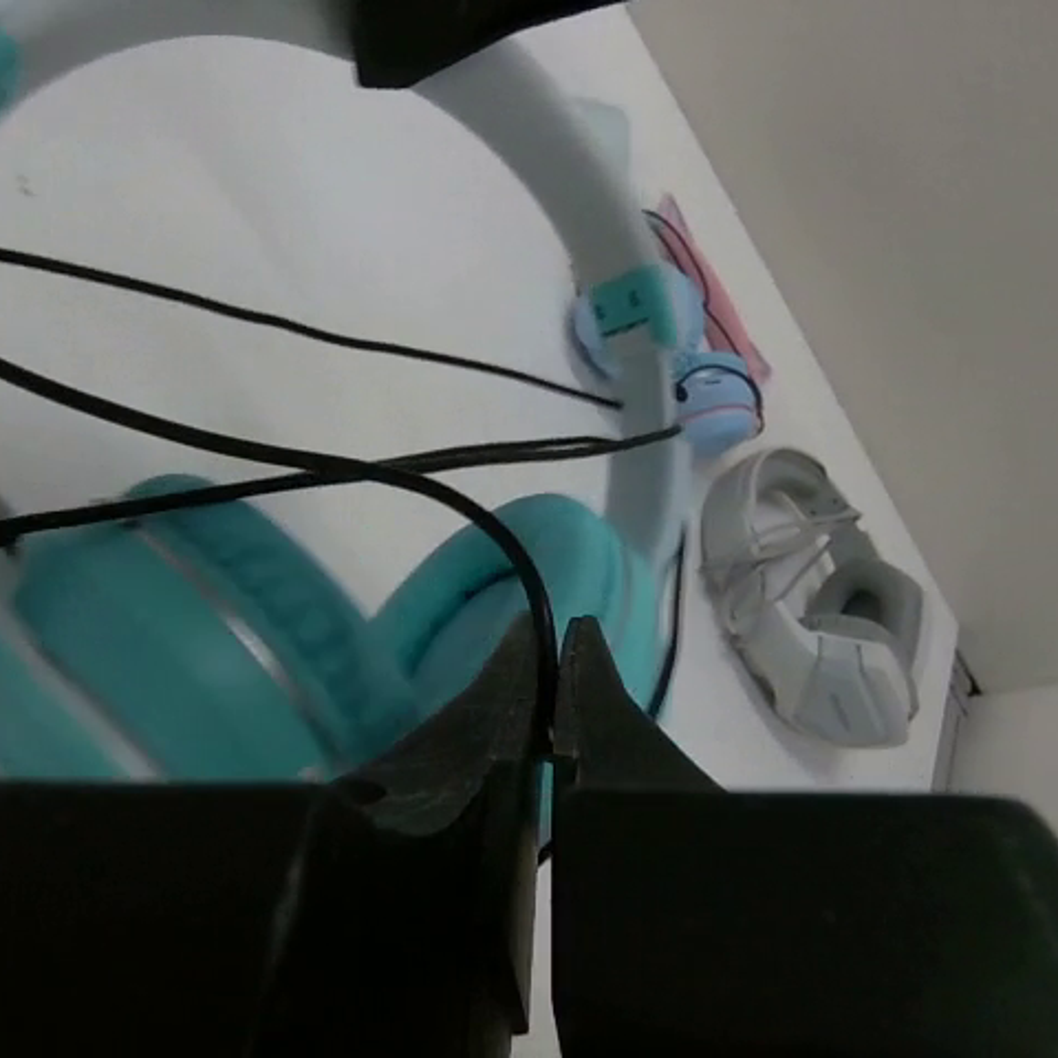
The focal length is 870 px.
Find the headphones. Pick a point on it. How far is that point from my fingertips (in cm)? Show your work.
Where the fingertips would meet: pixel (556, 634), depth ≈ 14.9 cm
Headphones: pixel (832, 666), depth ≈ 56.0 cm
Ahead = object depth − fingertip depth = 56.0 − 14.9 = 41.1 cm
Right of the fingertips ≈ 16.2 cm
Down from the fingertips ≈ 7.4 cm
Straight-line distance = √(ahead² + right² + down²) = √(41.1² + 16.2² + 7.4²) = 44.8 cm
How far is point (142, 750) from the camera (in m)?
0.17
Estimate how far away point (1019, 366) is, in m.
0.79
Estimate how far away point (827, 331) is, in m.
0.85
